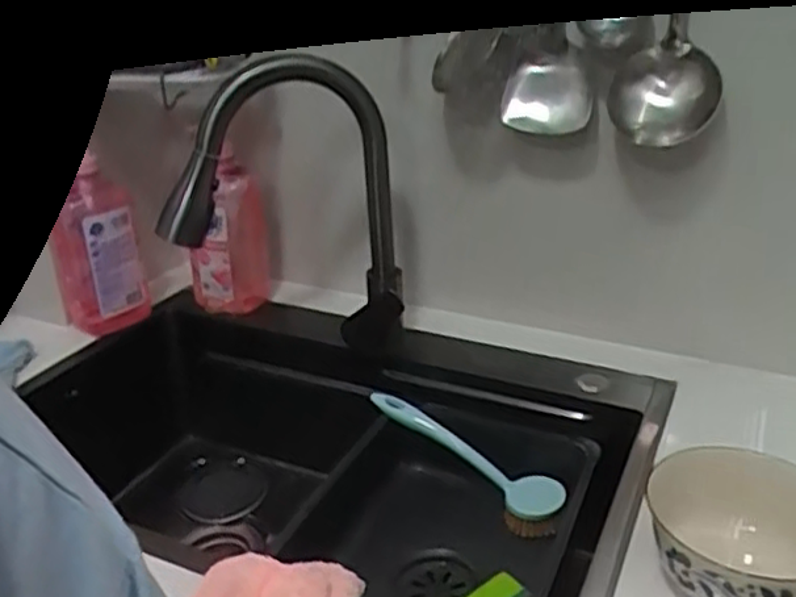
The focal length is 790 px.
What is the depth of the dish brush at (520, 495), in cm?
86.6
